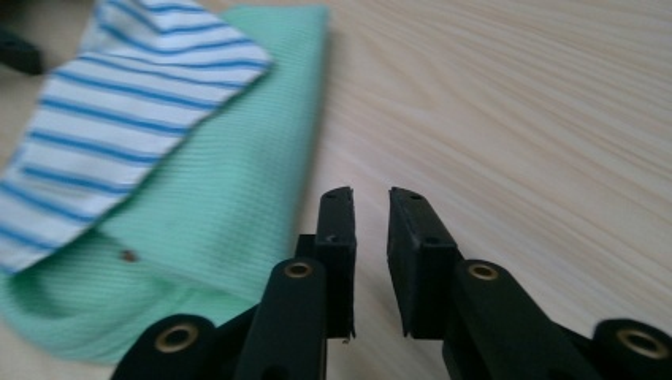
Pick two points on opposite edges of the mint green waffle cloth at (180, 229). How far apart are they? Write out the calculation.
Physical size: about 16.5 cm
Edges: (70, 359), (323, 61)
Size in the image = sqrt((323 - 70)^2 + (359 - 61)^2) = 391 px
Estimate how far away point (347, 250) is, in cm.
7.0
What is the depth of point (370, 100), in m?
0.172
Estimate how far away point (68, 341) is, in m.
0.121
